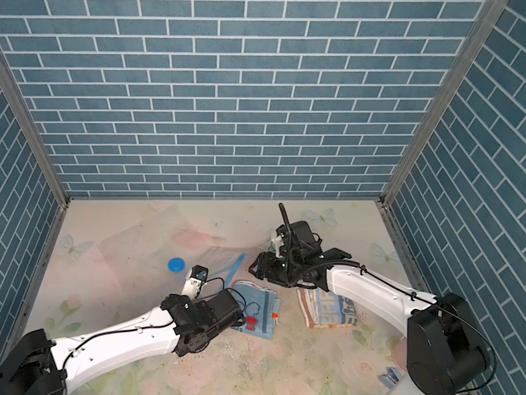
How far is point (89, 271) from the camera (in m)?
1.047
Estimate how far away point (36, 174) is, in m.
1.102
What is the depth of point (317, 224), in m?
1.172
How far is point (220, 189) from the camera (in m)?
1.250
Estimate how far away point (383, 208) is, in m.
1.259
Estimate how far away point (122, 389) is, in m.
0.826
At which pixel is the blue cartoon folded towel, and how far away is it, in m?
(260, 306), 0.946 m
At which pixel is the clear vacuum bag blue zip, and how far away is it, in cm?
(150, 262), 106.7 cm
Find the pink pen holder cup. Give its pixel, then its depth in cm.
(393, 376), 83.0 cm
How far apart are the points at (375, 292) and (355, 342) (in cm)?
41.7
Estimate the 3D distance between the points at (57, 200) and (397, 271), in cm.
117.5
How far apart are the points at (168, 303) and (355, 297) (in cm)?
32.5
